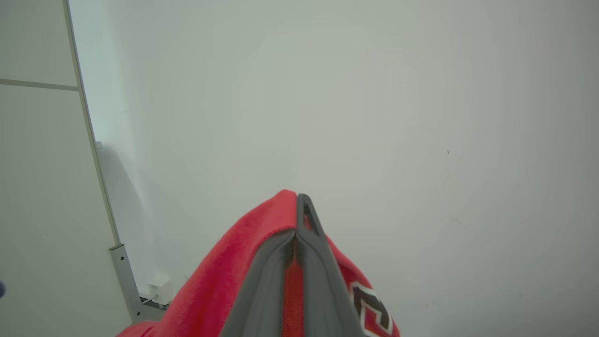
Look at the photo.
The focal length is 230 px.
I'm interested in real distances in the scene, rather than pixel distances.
d(the point at column 186, row 38, the point at column 214, row 149): 33.7 cm
Euclidean the point at column 191, row 215–the point at column 390, row 76: 78.0 cm
point-to-point distance the point at column 437, row 197–the point at column 68, row 233: 99.0 cm
the point at column 214, row 149 distance from viewpoint: 73.5 cm
the point at column 390, row 76 camera depth: 49.2 cm
the point at column 437, row 197 depth (from camera): 51.0 cm
